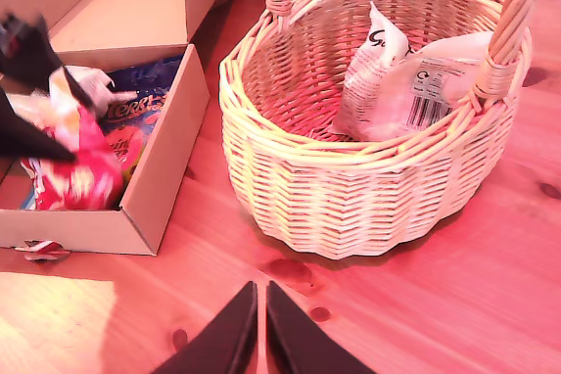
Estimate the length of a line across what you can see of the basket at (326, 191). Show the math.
Physical size ≈ 17.6 cm
Edges: (222, 112), (515, 112)
Size in the image = 515 − 222 = 293 px
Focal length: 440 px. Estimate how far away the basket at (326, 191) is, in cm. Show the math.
Depth = focal length × physical size ÷ size in the image = 440 × 17.6 ÷ 293 = 26.4 cm
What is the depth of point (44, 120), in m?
0.338
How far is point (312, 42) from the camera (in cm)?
34.9
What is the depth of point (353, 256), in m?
0.330
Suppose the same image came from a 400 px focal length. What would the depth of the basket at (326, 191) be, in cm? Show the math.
Depth = focal length × physical size ÷ size in the image = 400 × 17.6 ÷ 293 = 24.0 cm
